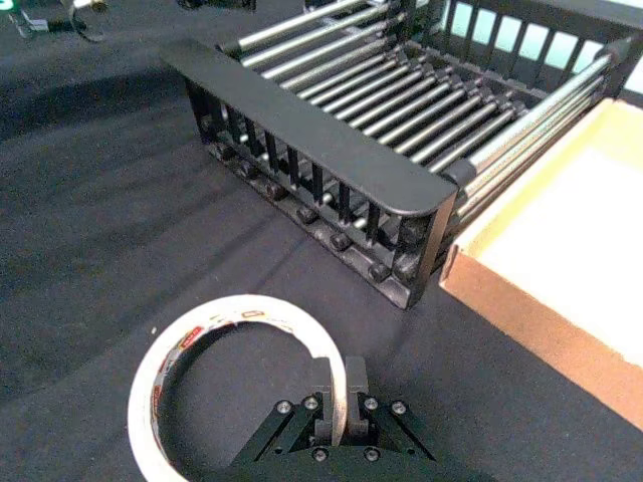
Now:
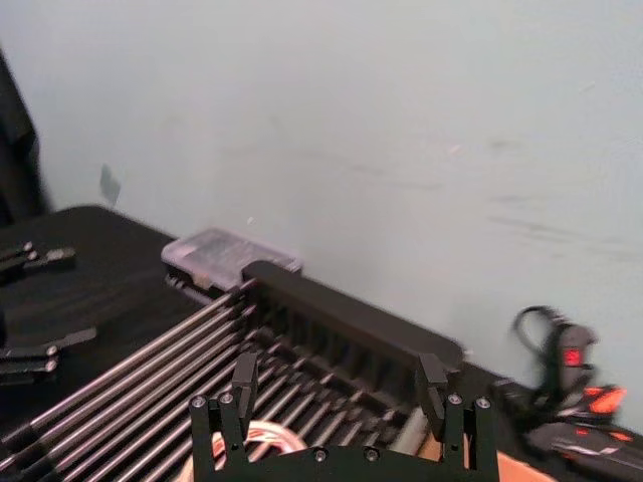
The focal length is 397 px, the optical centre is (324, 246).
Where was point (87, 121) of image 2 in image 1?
out of view
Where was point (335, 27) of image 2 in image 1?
out of view
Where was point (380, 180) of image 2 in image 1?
out of view
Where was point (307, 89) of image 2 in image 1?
out of view
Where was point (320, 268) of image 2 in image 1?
out of view
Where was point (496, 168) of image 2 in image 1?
out of view
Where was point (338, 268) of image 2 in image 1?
out of view
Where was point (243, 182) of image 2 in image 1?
out of view
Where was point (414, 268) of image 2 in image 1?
out of view
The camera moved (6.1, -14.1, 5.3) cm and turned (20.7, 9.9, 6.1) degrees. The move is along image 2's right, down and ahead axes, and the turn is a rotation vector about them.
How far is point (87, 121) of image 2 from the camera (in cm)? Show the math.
Match in image 1: out of view, so can't triangulate
Depth ≈ 66.3 cm
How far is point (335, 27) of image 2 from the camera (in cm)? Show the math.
Match in image 1: out of view, so can't triangulate
Depth ≈ 34.2 cm
